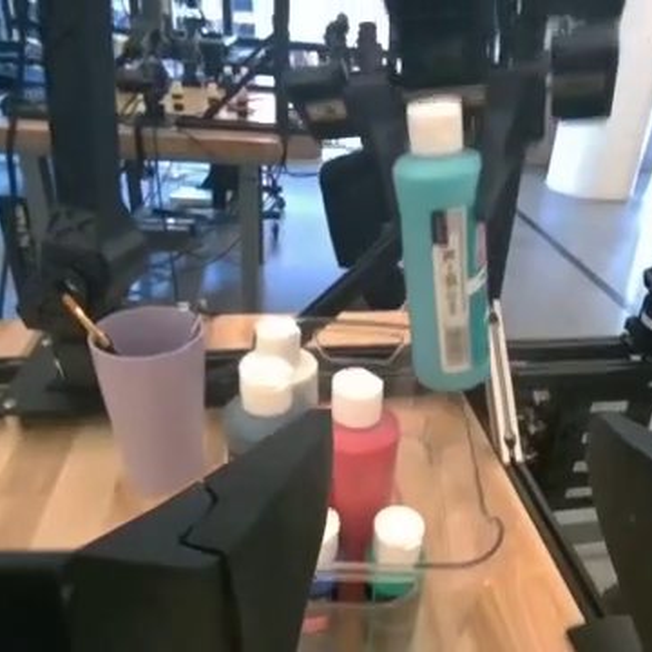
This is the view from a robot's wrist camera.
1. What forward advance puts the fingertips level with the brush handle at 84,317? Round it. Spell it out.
Thirty-two centimetres.
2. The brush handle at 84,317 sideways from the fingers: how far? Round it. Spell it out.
Left by twenty-six centimetres.
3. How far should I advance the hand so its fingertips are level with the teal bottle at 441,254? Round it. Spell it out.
Twenty centimetres.
